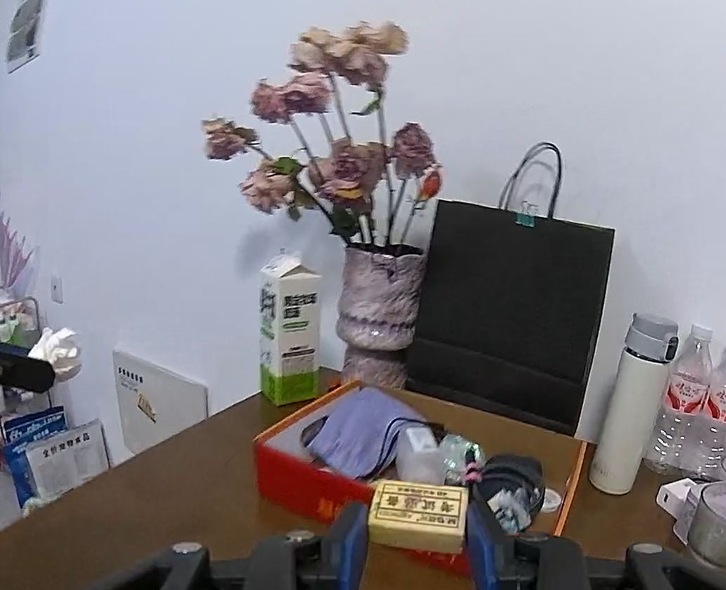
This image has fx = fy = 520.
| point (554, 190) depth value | 70.9 cm |
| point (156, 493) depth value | 53.9 cm |
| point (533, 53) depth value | 69.5 cm |
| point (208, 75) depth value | 104.9 cm |
